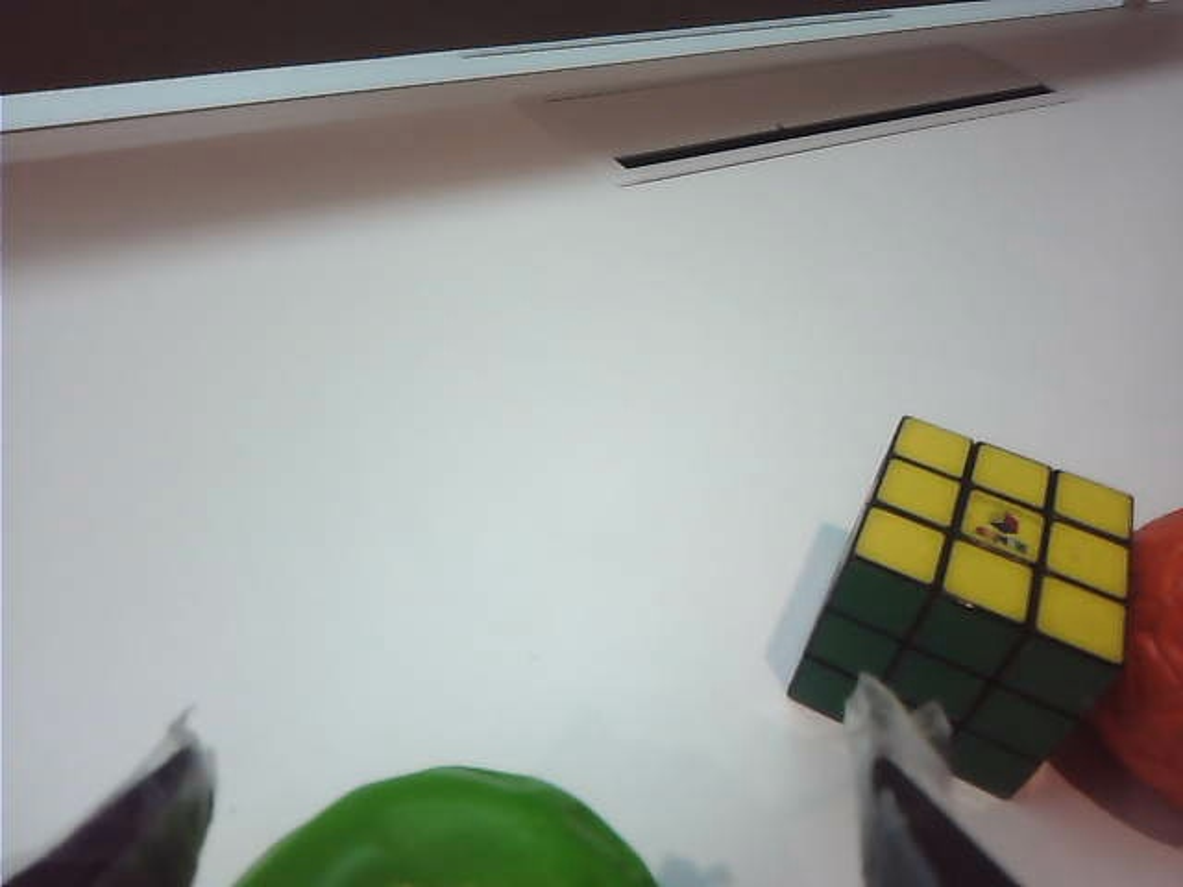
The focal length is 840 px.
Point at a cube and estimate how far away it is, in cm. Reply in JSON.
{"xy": [980, 586], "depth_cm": 17.7}
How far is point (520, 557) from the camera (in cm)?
24.6
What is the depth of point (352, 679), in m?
0.212
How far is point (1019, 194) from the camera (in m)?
0.466
